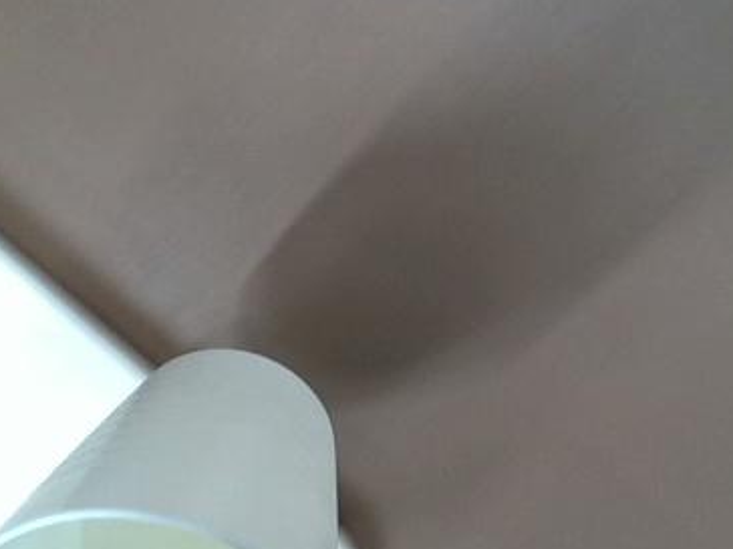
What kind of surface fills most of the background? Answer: It is a plain, smooth, brownish surface.
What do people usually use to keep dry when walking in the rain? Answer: An umbrella or raincoat
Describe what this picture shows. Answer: A pale grey, cup-like cylinder with a light rim sits in front of a plain brownish surface with a broad soft shadow across it and a bright white area to one side.
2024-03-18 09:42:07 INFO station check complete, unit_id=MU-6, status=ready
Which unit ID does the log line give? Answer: The unit ID is MU-6.
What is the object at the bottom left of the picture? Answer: A pale grey cup-like cylinder
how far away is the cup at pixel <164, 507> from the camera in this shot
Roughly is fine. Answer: About 13 cm
